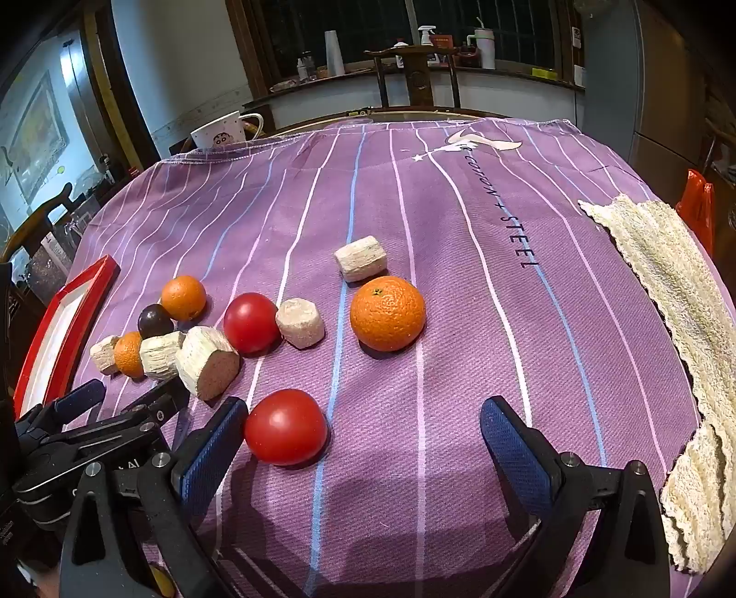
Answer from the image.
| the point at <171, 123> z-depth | 118.8 cm. |
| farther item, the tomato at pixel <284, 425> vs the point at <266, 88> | The point at <266, 88>. |
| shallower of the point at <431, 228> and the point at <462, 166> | The point at <431, 228>. |
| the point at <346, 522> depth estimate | 9.0 cm. |
